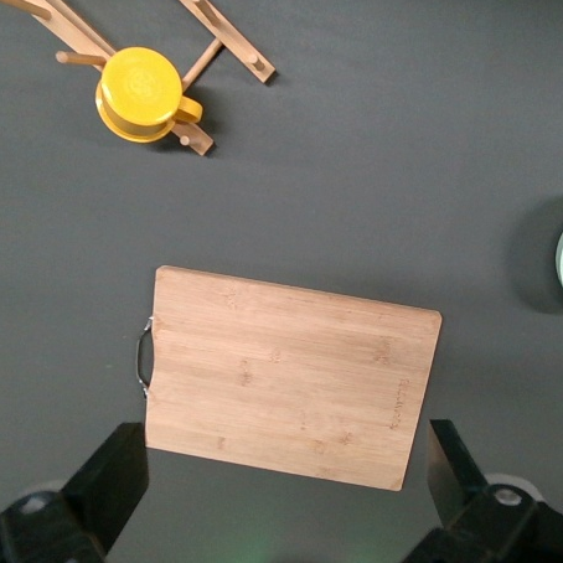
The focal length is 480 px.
Input: Give me the side offset to the wooden board at pixel 278,377, measured from the fingertips. (Unit: inches)
Output: left 1.5 in
Input: How far must I push the gripper forward so the fingertips line up with the wooden board at pixel 278,377 (inches)?
Output: around 15.9 in
